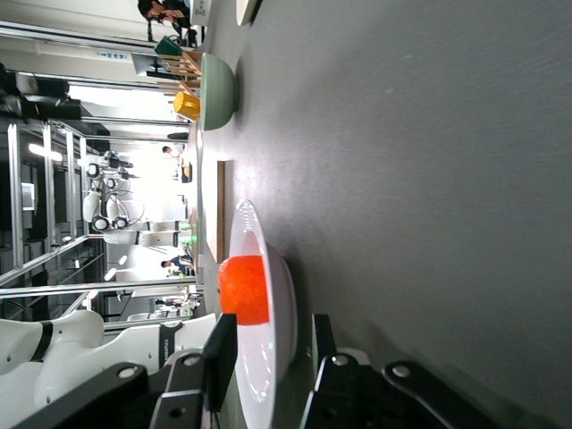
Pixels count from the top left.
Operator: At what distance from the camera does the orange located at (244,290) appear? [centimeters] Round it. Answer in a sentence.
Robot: The camera is separated from the orange located at (244,290) by 29 centimeters.
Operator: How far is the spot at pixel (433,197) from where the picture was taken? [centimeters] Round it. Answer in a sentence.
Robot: From where the picture was taken, the spot at pixel (433,197) is about 14 centimeters away.
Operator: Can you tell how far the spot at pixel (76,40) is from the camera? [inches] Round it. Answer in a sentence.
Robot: The distance from the camera to the spot at pixel (76,40) is 53 inches.
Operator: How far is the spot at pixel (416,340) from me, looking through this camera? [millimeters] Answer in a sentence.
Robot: From the lens, the spot at pixel (416,340) is about 147 millimeters away.
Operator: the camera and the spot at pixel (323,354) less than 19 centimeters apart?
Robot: yes
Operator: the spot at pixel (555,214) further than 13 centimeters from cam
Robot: no
